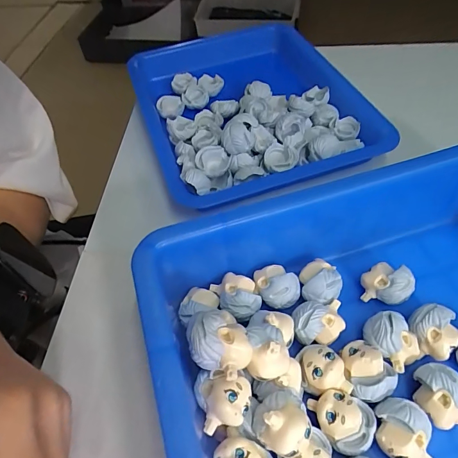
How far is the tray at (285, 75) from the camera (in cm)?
33.0
